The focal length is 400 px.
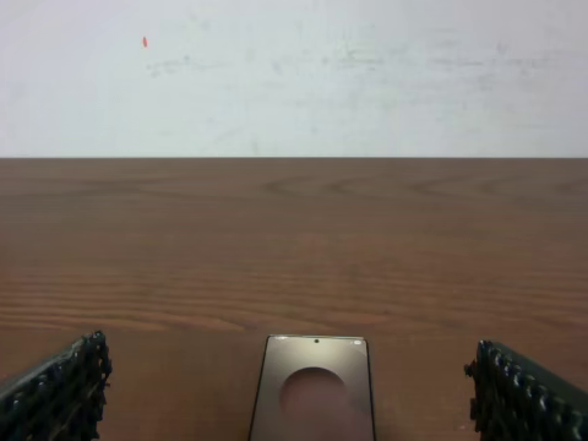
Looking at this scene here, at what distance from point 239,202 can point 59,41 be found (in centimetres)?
33.2

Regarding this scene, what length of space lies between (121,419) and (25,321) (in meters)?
0.14

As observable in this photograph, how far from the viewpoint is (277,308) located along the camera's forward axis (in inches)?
13.32

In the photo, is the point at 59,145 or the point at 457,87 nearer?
the point at 457,87

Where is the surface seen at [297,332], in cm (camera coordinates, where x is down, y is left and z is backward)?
(8.9, -0.2, -31.6)

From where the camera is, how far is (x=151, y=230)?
1.445 feet

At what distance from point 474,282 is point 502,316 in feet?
0.14

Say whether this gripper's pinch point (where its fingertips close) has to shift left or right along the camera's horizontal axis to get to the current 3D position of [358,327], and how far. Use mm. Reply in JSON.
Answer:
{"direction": "right", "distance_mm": 51}

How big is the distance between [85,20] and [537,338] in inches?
24.45

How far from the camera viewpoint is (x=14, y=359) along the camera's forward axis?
11.61 inches

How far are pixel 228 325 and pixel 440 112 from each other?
1.449 feet

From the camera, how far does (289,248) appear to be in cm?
41.2

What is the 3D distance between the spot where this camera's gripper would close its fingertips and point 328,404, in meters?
0.19

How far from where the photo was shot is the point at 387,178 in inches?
21.53

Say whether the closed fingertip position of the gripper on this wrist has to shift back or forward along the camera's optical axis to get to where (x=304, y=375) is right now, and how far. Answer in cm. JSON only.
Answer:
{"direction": "forward", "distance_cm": 18.7}

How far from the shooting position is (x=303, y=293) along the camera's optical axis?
35.4 cm

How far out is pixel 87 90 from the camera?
56.3cm

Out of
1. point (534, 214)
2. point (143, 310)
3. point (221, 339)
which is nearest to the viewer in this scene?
point (221, 339)

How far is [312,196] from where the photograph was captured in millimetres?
504

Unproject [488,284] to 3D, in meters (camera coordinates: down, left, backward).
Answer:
(0.059, -0.177, -0.360)

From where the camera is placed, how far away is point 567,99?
570 mm

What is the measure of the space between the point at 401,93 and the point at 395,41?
0.07 m

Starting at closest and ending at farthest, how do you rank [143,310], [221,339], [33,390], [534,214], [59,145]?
1. [33,390]
2. [221,339]
3. [143,310]
4. [534,214]
5. [59,145]

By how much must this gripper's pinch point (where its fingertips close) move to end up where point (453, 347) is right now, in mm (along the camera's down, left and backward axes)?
(63, -122, -206)

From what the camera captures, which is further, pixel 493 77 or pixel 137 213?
pixel 493 77

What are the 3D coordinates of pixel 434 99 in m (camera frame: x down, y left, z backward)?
(-0.173, -0.202, -0.568)

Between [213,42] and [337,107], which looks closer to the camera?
[213,42]
